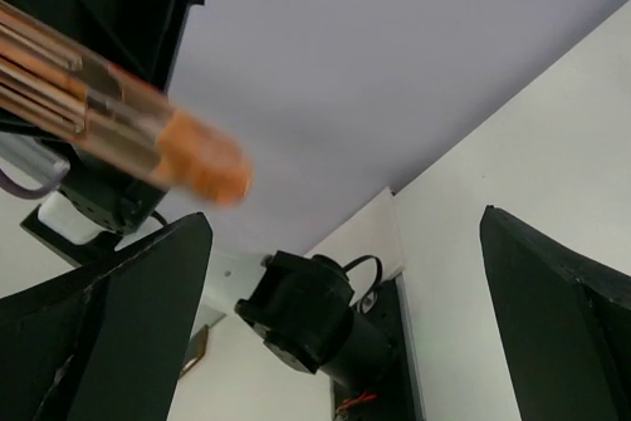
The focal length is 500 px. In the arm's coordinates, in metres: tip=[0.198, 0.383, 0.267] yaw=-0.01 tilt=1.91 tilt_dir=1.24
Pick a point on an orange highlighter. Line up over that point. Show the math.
Orange highlighter: pixel (16, 63)
Spot straight below the gripper: (344, 222)
Offset right in the picture ~ -0.028 m
Offset up in the picture ~ -0.004 m
Picture right, in the arm's axes = (cos(yaw), sin(yaw)) = (cos(-0.01), sin(-0.01)) = (1.000, -0.010)
Picture up, in the arm's axes = (-sin(yaw), cos(yaw)) = (0.010, 1.000)
Move = offset right * picture right + offset up * picture up = -0.028 * (1.000, -0.010) + (-0.004) * (0.010, 1.000) = (-0.028, -0.004) m
Goal = tip + move = (0.198, 0.383) + (-0.028, -0.004) = (0.170, 0.379) m
Distance to move = sqrt((-0.028)**2 + (-0.004)**2) = 0.028 m
Already lined up (within 0.02 m)? 0.028 >= 0.02, so no
